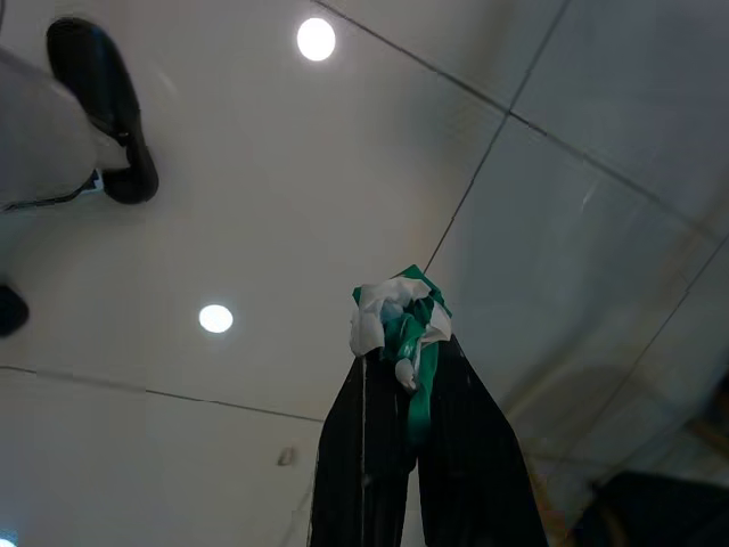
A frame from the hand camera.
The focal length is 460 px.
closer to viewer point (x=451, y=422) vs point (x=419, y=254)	point (x=451, y=422)
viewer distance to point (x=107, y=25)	52.5 cm
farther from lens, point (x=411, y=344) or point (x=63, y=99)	point (x=63, y=99)
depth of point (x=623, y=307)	87.4 cm
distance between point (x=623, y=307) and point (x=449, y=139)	50.9 cm
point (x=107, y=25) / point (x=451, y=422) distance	62.4 cm
